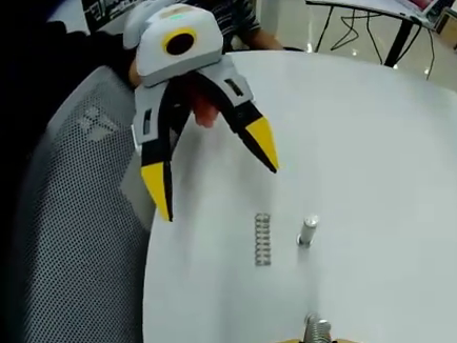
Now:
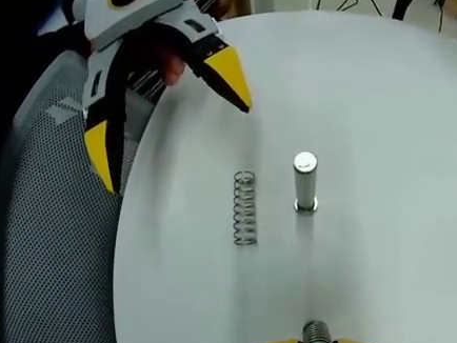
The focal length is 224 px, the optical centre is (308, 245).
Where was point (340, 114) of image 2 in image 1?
[334, 169]
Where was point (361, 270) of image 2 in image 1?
[341, 288]
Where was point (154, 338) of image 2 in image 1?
[183, 333]
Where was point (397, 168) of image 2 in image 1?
[372, 216]
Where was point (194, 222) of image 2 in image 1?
[222, 246]
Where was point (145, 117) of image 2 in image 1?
[170, 145]
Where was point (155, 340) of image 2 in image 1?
[183, 335]
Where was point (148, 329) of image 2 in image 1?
[178, 327]
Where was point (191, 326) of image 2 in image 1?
[217, 324]
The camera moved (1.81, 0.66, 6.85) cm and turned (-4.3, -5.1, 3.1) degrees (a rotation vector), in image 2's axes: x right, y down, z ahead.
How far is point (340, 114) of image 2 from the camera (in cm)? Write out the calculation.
In image 1: (334, 169)
Lens distortion: too large to triangulate
Depth ≈ 17.4 cm
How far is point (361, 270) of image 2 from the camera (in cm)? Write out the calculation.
In image 1: (341, 288)
Lens distortion: small
With the camera's turn undone = (341, 288) rotated by (4.3, 5.1, -3.1) degrees = (363, 269)
Parallax in x = 363 − 361 = 2 px, too small to triangulate
Depth ≈ 14.6 cm
